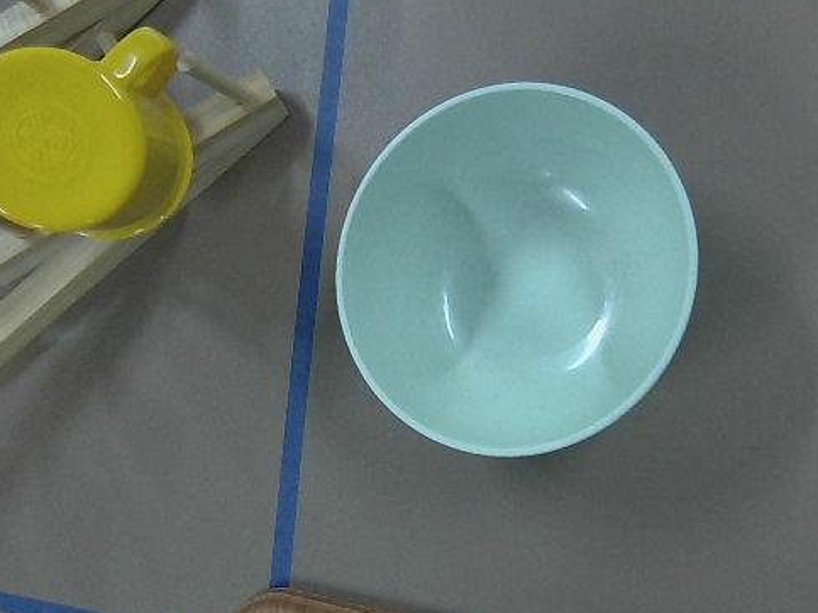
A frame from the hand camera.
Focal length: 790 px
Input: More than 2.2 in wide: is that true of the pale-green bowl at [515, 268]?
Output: yes
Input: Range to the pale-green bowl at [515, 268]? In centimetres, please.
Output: 33.5
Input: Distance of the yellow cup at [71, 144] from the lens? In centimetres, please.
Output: 29.1
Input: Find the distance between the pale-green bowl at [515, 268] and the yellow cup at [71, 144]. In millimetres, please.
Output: 175
